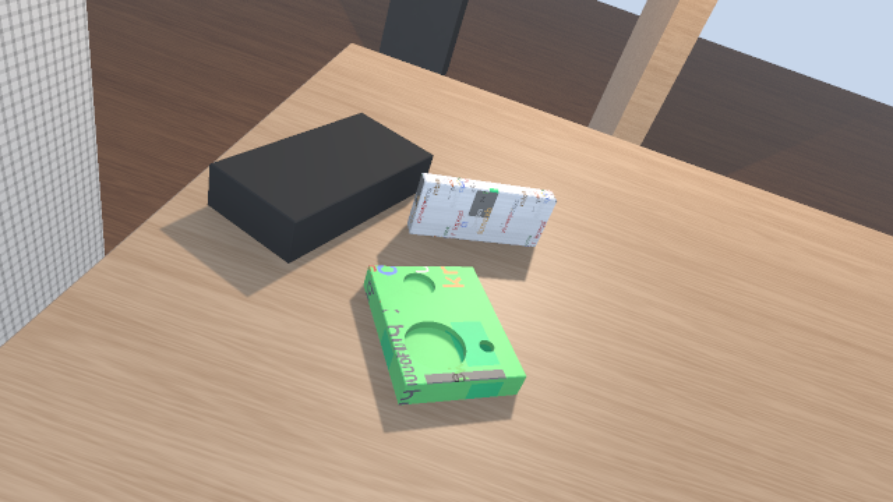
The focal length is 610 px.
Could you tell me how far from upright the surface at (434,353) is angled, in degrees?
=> 90°.
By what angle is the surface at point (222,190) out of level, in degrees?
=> 90°.
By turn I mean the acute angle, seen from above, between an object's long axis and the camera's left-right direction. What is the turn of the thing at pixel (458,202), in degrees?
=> 11°.
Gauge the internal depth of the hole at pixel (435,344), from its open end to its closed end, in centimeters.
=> 0.5 centimetres.
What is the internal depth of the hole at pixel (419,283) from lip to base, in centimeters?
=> 0.3 centimetres.
